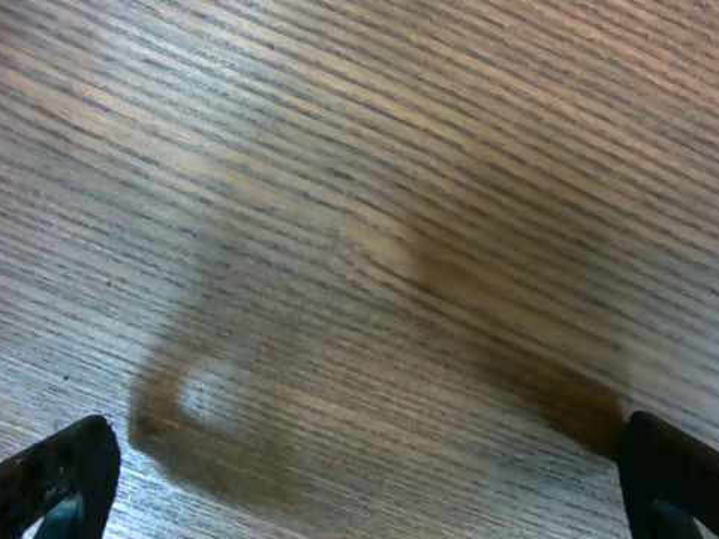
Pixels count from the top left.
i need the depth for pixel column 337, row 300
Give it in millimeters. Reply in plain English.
I'd say 99 millimeters.
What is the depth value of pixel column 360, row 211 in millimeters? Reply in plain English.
Depth: 96 millimeters.
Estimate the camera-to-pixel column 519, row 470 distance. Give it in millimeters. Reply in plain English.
Looks like 101 millimeters.
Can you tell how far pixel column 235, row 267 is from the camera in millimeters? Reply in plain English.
Roughly 100 millimeters.
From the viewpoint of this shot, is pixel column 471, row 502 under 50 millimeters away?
no
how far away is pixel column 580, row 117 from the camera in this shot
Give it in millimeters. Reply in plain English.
91 millimeters.
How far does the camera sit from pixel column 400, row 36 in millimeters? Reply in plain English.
Roughly 91 millimeters.
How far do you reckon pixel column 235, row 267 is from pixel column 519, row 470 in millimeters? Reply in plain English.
Roughly 73 millimeters in a straight line.
